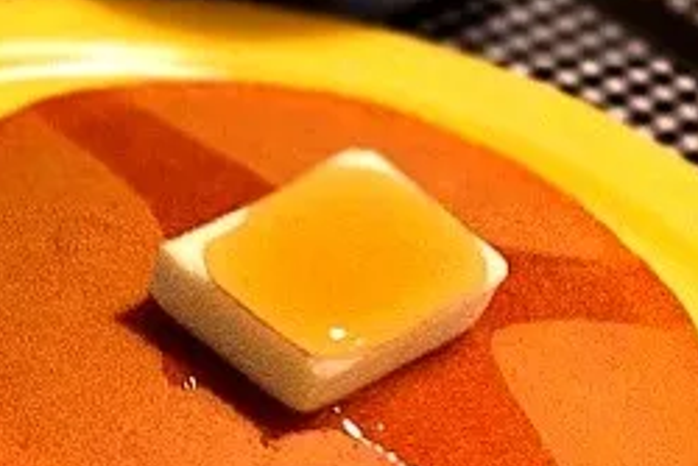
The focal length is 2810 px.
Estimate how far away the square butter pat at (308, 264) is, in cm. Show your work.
Edge pixels: (151, 297), (508, 270)
Actual size ≈ 4.6 cm
Size in the image = √((508 - 151)² + (297 - 270)²) = 358 px
Depth = focal length · actual size / size in the image = 2810 · 4.6 / 358 = 36.1 cm
